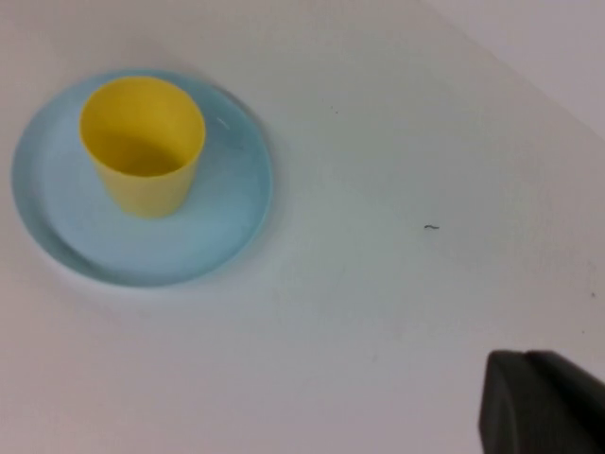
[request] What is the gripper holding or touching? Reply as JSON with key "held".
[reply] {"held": null}
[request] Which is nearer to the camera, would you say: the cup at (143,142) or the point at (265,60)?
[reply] The cup at (143,142)
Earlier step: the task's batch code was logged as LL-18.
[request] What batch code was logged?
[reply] Batch code LL-18
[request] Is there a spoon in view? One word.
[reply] No
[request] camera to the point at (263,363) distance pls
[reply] 0.415 m
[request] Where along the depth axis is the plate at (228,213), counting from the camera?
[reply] 0.455 m
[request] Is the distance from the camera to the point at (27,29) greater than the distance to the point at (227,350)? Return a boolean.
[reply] True
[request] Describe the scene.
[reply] A yellow cup stands on a round light blue plate at the upper left of a pale, mostly bare surface. A small dark squiggly mark is visible on the surface to the right. A dark, blurry shape, probably part of the gripper, shows at the lower right corner.
